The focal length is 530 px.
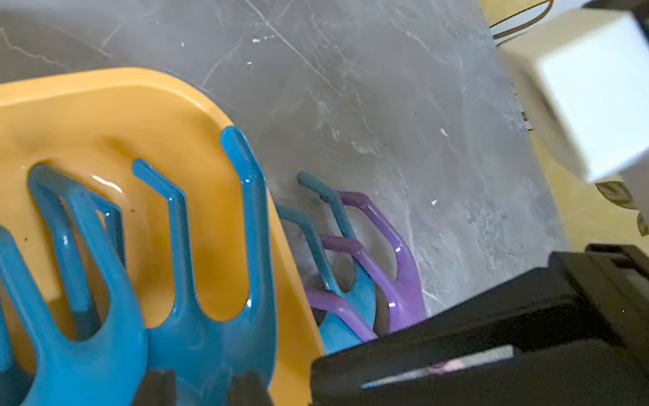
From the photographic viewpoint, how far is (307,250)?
30.7cm

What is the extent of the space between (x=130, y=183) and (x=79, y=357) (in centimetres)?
7.1

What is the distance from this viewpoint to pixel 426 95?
17.95 inches

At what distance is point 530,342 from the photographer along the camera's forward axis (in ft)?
0.577

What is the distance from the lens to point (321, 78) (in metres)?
0.349

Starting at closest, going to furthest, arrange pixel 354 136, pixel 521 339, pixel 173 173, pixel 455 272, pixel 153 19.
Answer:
pixel 521 339 → pixel 173 173 → pixel 153 19 → pixel 354 136 → pixel 455 272

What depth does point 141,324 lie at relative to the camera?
18.3cm

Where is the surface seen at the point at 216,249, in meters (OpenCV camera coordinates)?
(-0.043, 0.017, 0.207)

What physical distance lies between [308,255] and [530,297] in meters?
0.147

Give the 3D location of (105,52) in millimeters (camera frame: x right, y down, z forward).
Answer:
(-101, -64, 222)

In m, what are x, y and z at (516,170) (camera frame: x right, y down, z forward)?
(0.173, -0.035, 0.561)

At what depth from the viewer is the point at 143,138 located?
190 millimetres

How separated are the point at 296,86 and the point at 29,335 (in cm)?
21.5

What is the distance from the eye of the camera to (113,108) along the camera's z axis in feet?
0.543

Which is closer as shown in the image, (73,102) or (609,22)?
(609,22)

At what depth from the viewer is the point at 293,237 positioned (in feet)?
0.984

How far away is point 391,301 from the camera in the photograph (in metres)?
0.316

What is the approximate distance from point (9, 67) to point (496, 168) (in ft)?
1.437

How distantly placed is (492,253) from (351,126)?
0.180 metres

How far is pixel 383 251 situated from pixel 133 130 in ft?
0.694

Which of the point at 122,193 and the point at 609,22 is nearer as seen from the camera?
the point at 609,22

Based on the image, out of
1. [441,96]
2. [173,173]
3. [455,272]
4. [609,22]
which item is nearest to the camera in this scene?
[609,22]

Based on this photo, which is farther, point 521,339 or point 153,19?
point 153,19
